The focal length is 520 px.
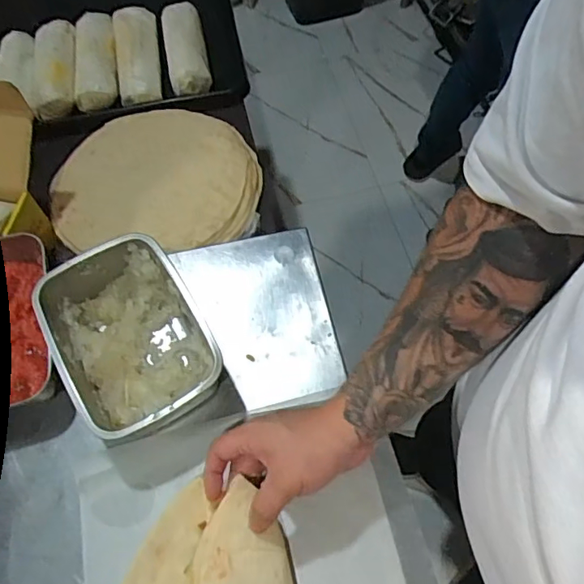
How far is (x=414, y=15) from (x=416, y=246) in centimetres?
103.0

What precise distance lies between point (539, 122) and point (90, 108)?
64.0 centimetres

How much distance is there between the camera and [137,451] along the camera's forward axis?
0.502 m

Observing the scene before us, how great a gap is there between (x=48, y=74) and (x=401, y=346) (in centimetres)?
65.4

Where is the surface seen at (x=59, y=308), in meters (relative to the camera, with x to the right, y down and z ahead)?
(-0.235, 0.017, 0.526)

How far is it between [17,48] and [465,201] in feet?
2.318

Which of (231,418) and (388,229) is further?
(388,229)

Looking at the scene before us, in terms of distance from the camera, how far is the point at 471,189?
36.6cm

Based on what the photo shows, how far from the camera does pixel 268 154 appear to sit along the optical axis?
1.645 m

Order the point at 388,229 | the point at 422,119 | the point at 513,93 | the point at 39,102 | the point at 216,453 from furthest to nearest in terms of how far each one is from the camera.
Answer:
the point at 422,119
the point at 388,229
the point at 39,102
the point at 216,453
the point at 513,93

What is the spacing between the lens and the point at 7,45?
29.42 inches

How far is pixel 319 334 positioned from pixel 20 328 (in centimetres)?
30.9

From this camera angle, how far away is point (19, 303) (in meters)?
0.550

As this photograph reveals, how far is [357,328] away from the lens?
133.7cm

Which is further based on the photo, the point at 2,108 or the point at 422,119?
the point at 422,119

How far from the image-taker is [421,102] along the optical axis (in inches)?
67.35

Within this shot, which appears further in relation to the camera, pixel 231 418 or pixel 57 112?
pixel 57 112

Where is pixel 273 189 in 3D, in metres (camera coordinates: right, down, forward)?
(-0.056, -0.312, 1.582)

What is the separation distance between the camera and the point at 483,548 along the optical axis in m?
0.356

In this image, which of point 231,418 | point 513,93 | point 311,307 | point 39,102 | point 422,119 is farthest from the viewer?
point 422,119

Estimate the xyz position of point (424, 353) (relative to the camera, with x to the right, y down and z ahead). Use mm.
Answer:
(97, 45, 381)

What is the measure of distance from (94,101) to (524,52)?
607 mm

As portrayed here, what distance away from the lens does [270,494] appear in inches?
15.52
